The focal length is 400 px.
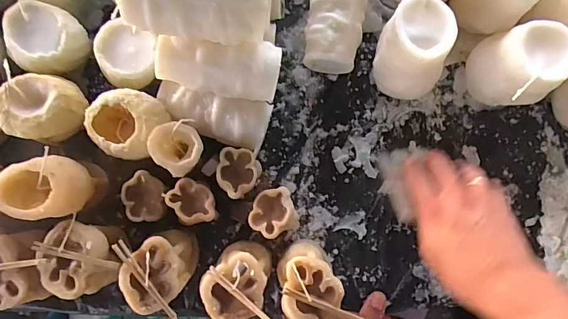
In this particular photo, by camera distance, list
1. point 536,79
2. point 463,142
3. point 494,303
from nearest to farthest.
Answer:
point 494,303 → point 536,79 → point 463,142

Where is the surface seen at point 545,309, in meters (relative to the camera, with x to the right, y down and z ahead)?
(0.191, 0.109, 0.293)

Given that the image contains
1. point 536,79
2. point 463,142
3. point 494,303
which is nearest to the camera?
point 494,303

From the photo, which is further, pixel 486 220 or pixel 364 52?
pixel 364 52

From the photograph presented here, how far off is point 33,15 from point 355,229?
0.421m

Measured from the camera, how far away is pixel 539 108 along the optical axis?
0.483m

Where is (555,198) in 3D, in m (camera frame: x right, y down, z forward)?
(0.314, 0.045, 0.464)

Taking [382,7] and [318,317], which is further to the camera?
[382,7]

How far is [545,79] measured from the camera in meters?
0.374

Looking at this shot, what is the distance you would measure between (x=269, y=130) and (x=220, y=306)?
206 millimetres

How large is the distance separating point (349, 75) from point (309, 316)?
0.277 metres

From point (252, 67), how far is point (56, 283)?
0.279 m

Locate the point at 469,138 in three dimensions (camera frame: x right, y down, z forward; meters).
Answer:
(0.221, -0.025, 0.480)

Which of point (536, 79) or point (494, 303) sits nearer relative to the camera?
point (494, 303)

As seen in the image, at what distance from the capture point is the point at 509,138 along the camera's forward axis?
0.480 meters

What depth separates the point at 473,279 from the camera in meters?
0.326

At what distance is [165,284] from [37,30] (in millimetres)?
298

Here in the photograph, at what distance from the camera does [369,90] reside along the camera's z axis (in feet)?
1.596

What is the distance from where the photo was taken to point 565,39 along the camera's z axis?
1.233 ft

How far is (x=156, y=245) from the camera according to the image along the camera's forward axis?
0.391m

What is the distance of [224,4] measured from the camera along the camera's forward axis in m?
0.329

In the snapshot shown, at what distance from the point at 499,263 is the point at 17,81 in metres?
0.477

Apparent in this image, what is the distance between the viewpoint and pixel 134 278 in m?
0.384
